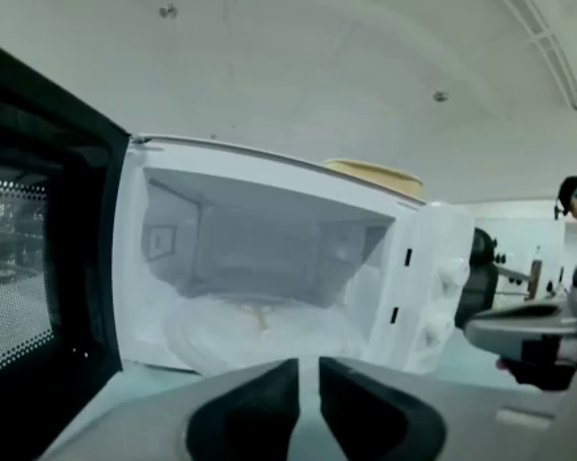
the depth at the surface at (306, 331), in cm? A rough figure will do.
Approx. 25 centimetres.
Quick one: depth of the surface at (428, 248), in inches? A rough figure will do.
Approx. 8 inches.
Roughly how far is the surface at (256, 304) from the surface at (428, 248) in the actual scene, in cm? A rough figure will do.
Approx. 28 centimetres.
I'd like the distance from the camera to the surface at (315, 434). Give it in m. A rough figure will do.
Approx. 0.12 metres.
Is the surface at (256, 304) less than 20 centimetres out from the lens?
No.
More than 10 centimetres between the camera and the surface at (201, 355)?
Yes.
